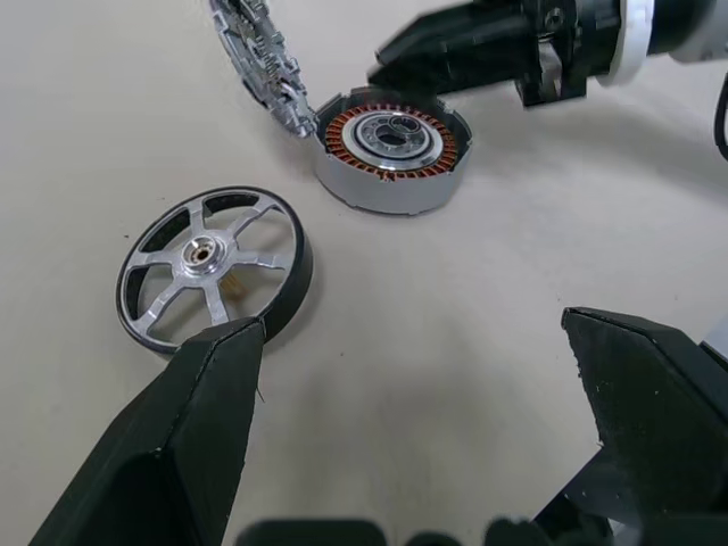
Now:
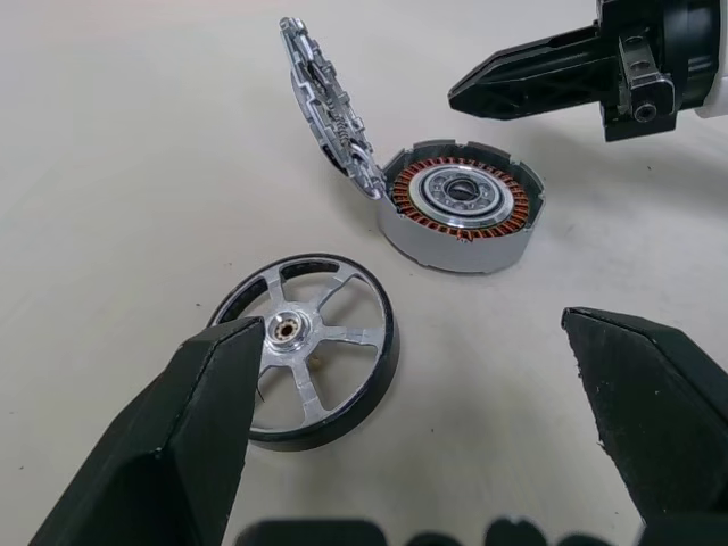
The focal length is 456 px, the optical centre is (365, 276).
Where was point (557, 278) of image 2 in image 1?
[482, 222]
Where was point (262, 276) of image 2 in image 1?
[186, 207]
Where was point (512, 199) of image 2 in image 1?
[441, 145]
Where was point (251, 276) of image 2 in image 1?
[176, 207]
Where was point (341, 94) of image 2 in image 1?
[275, 34]
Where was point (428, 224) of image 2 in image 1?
[356, 165]
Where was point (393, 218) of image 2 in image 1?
[323, 159]
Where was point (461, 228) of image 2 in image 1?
[389, 170]
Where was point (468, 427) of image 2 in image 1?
[377, 351]
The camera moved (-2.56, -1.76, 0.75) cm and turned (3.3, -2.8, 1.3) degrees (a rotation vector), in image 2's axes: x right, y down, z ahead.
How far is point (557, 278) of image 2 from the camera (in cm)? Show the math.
In image 1: (482, 222)
Lens distortion: small
With the camera's turn undone = (482, 222) rotated by (-3.3, 2.8, -1.3) degrees = (504, 245)
Parallax in x = 504 − 557 = -53 px
Pixels from centre = 504 − 365 = 139 px
Depth = (focal length × move right − pixels from centre × move ahead) ÷ parallax = (456 × (-2.56) − 139 × 0.75) ÷ (-53) = (-1167.36 − 104.25) ÷ (-53) = -1271.61 ÷ (-53) = 24.0 cm
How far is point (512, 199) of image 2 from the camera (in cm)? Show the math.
In image 1: (441, 145)
Lens distortion: small
With the camera's turn undone = (441, 145) rotated by (-3.3, 2.8, -1.3) degrees = (460, 170)
Parallax in x = 460 − 512 = -52 px
Pixels from centre = 460 − 365 = 95 px
Depth = (focal length × move right − pixels from centre × move ahead) ÷ parallax = (456 × (-2.56) − 95 × 0.75) ÷ (-52) = (-1167.36 − 71.25) ÷ (-52) = -1238.61 ÷ (-52) = 23.8 cm
